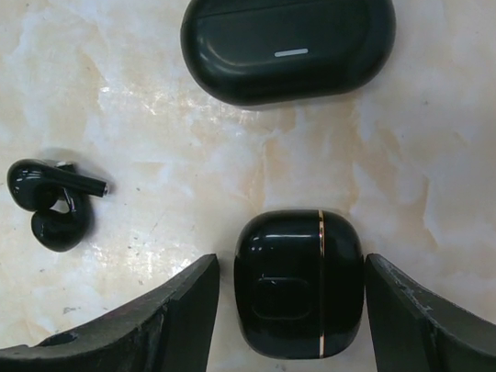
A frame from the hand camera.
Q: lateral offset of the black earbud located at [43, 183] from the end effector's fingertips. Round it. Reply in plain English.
The horizontal offset in the image from the tool tip to the black earbud located at [43, 183] is 3 in left.
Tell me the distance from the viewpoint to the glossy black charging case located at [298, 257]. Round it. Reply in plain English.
The estimated depth of the glossy black charging case located at [298, 257] from the camera is 5 in.
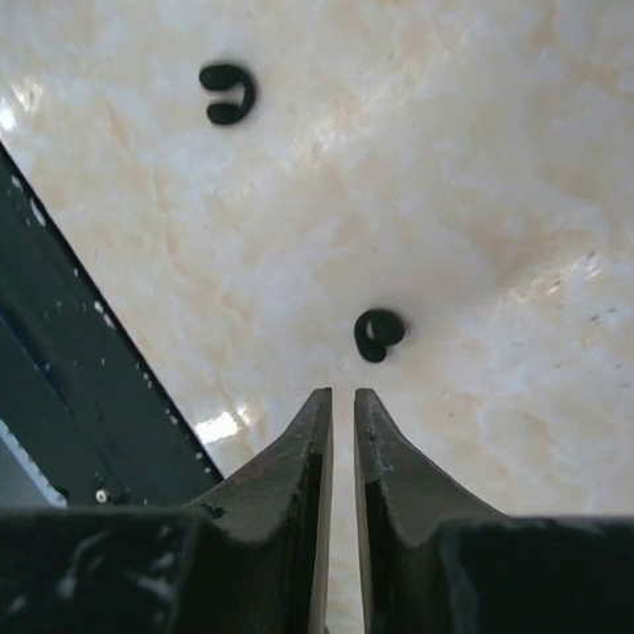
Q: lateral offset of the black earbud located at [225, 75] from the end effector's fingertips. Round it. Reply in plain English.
The horizontal offset in the image from the tool tip to the black earbud located at [225, 75] is 2 in left.
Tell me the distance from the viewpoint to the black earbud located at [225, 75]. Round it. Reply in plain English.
The estimated depth of the black earbud located at [225, 75] from the camera is 10 in.
